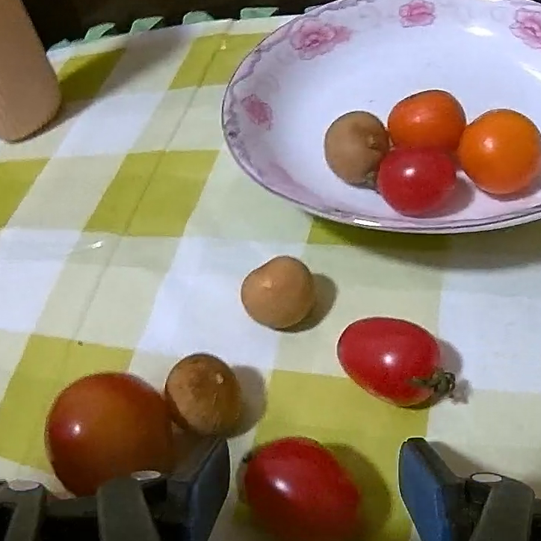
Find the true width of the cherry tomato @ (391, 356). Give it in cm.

2.5

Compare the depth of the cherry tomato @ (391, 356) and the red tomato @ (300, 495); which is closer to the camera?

red tomato

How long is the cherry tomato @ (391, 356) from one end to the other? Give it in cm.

3.9

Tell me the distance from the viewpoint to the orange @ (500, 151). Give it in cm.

18.9

